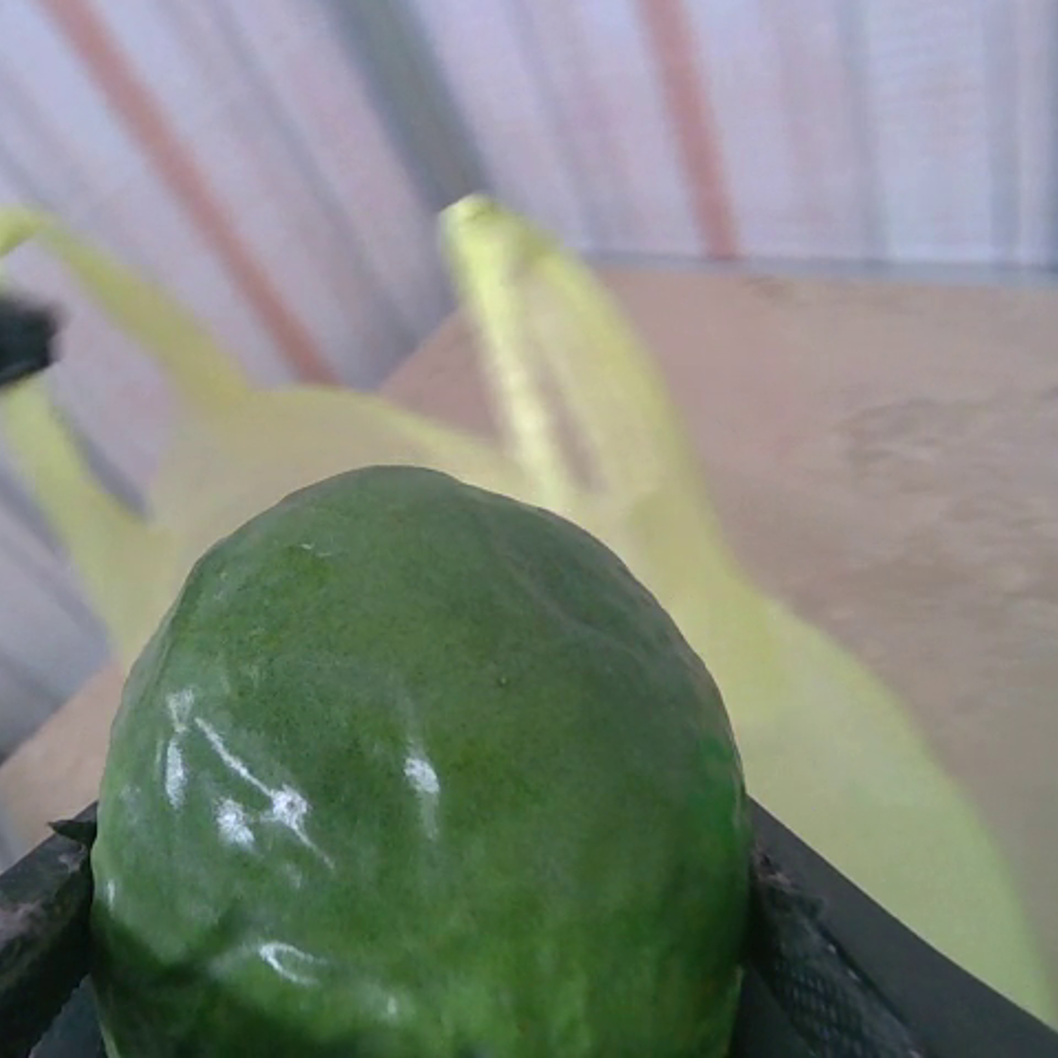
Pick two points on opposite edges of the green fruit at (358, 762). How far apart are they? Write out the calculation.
Actual size ≈ 6.1 cm
Endpoints: (109, 762), (739, 762)
Apparent size = 739 − 109 = 630 px
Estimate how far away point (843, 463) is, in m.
0.54
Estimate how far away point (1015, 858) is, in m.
0.36
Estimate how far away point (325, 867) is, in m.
0.07
